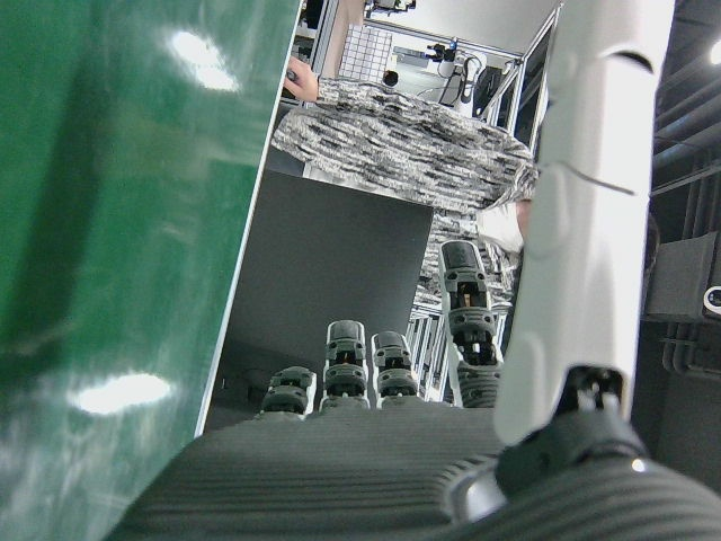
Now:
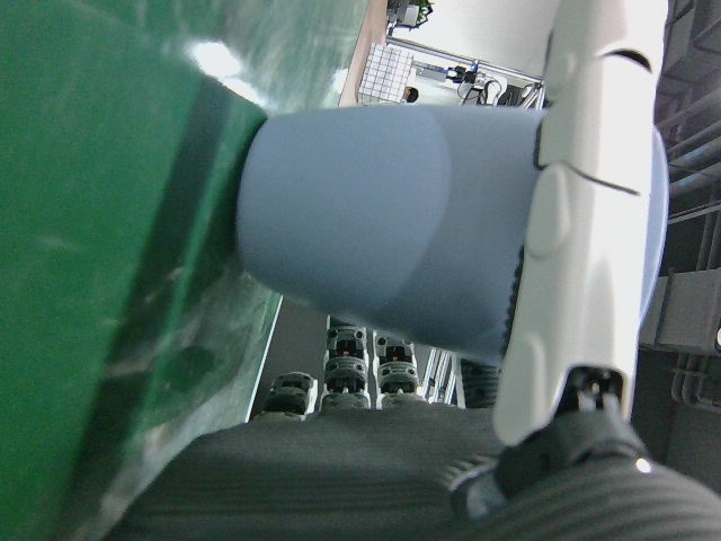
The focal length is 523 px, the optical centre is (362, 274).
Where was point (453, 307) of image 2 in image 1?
moved
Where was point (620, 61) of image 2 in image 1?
moved
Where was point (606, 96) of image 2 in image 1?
moved
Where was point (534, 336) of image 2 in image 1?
on the gripper
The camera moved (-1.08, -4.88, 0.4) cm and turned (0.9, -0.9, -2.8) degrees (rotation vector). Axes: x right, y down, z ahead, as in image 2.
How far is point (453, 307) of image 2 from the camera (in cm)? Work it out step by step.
Match in image 1: it moved, so can't triangulate
Depth ≈ 12.0 cm
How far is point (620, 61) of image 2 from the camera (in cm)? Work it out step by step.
Match in image 1: it moved, so can't triangulate
Depth ≈ 7.7 cm
